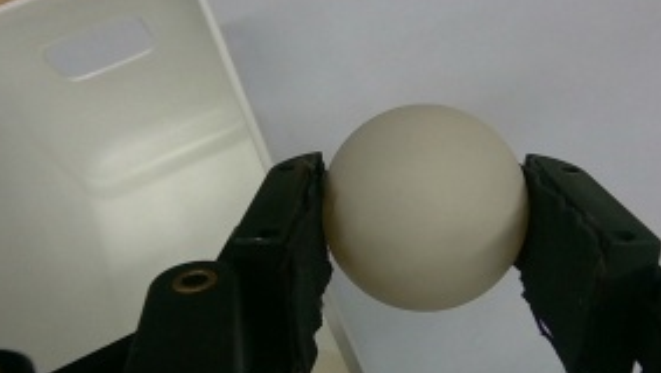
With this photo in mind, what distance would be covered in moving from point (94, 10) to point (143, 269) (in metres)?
0.12

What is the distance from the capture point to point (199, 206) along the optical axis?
253mm

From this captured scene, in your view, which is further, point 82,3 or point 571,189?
point 82,3

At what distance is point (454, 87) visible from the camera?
0.26 meters

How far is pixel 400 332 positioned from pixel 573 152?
12.0cm

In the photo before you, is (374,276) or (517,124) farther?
(517,124)

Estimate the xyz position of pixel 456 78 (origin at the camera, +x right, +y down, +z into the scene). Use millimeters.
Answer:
(67, -57, 261)

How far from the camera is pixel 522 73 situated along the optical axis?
25.7cm

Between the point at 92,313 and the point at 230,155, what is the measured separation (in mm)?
93

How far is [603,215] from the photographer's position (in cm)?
7.5

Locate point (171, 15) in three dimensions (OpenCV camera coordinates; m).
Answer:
(-0.064, -0.070, 0.211)

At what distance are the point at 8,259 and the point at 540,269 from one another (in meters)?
0.17

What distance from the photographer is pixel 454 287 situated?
3.53 inches

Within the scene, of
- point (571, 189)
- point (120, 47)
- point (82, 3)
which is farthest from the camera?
point (120, 47)

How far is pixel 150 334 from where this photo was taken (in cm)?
6.4

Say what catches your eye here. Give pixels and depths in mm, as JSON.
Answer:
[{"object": "white bin", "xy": [57, 166], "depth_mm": 240}, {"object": "cream-white ball", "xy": [423, 210], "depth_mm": 87}]

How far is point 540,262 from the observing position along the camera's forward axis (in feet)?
0.29

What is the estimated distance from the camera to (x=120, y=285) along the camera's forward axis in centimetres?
24.2
